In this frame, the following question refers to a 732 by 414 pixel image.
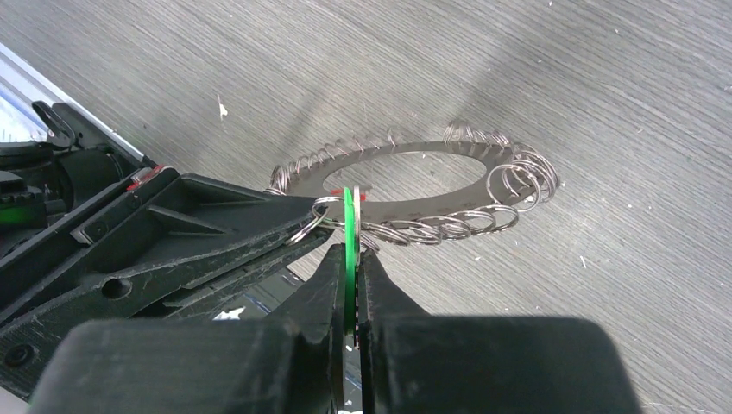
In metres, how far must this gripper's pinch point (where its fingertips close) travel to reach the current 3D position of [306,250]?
0.020

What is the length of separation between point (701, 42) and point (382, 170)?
0.218m

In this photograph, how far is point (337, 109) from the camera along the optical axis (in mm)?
314

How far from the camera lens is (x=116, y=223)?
15.5 cm

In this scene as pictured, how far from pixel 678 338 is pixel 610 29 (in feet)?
0.735

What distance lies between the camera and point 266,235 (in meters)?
0.142

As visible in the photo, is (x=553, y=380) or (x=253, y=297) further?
(x=253, y=297)

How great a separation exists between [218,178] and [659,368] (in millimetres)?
414

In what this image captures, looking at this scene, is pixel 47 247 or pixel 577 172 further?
pixel 577 172

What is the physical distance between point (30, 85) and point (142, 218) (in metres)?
0.435

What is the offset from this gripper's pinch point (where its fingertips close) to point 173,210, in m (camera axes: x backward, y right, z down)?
(-0.022, -0.084, -0.019)

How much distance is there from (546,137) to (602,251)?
3.70 inches

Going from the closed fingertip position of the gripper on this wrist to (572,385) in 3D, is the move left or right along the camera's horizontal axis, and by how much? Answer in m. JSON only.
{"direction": "right", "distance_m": 0.020}

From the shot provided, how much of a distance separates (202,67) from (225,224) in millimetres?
257

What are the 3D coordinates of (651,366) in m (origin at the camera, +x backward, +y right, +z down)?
(-0.282, 0.222, 0.119)

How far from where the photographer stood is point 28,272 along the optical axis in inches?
5.56

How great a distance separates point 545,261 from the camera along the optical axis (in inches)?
11.35

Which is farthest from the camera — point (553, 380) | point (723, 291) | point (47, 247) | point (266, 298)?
point (266, 298)

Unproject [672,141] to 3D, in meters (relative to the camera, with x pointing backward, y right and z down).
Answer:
(-0.239, 0.202, -0.046)

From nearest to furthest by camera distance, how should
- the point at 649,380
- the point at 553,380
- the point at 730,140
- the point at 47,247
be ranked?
the point at 553,380 < the point at 47,247 < the point at 730,140 < the point at 649,380

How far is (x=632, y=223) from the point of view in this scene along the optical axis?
0.855 ft

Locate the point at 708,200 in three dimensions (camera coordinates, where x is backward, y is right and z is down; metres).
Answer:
(-0.241, 0.227, -0.007)

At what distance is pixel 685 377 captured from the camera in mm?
276

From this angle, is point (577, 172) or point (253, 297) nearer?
point (577, 172)

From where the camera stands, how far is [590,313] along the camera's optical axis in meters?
0.287

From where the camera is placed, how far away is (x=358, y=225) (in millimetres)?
117

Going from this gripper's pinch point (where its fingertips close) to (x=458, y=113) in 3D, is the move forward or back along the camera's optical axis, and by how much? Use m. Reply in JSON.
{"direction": "forward", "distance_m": 0.132}
